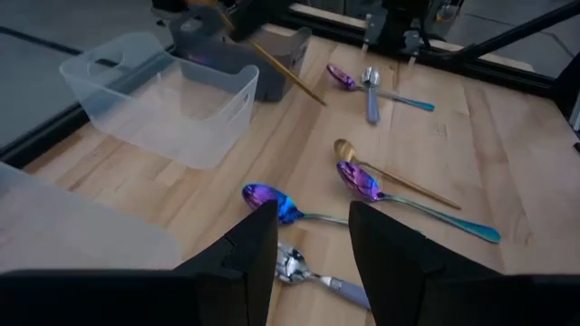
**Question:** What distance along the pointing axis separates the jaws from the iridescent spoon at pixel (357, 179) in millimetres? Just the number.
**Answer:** 220

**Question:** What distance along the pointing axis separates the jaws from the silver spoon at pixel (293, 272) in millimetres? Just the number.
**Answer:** 122

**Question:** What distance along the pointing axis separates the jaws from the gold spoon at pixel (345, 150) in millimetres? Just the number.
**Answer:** 272

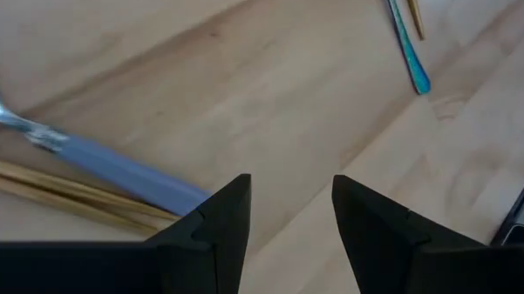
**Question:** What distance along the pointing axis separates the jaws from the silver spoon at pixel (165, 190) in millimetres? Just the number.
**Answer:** 40

